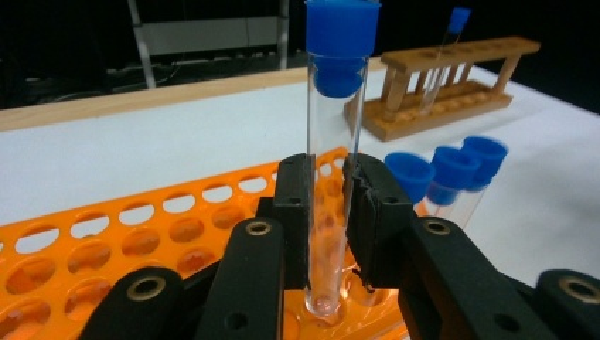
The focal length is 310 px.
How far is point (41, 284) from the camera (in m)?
0.143
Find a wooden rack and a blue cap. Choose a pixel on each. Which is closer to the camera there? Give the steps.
Wooden rack: at (467, 98), depth: about 41.3 cm
Blue cap: at (411, 169), depth: about 9.4 cm
Comparison: 9.4 < 41.3
Closer: blue cap
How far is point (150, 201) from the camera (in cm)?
17.7
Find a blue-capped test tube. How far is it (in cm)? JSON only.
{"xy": [340, 19], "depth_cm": 5.6}
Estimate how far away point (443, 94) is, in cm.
41.4
